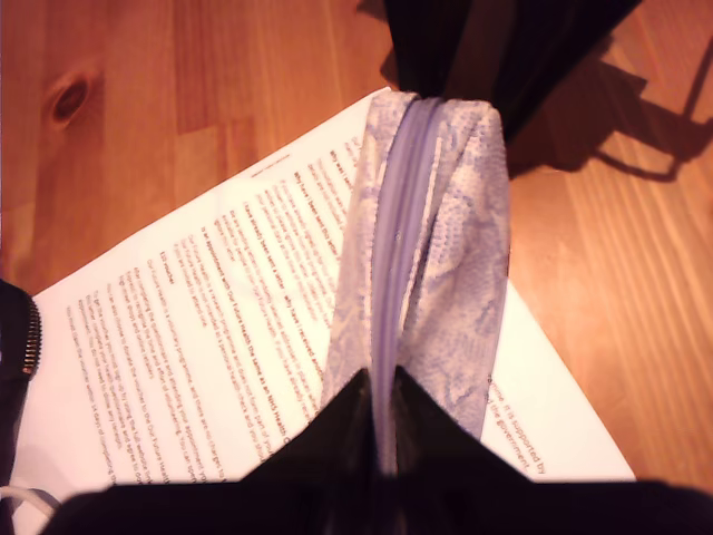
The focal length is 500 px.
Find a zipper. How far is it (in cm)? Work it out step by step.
Pixel: (397, 269)
Opposite edges: (374, 439), (417, 98)
Span in the image = sqrt((417 - 374)^2 + (439 - 98)^2) = 344 px
Actual span ≈ 9.7 cm
Distance = focal length * actual span / span in the image = 500 * 9.7 / 344 = 14.1 cm
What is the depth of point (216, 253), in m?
0.25
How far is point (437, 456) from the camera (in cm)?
8.6
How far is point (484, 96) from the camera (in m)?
0.23
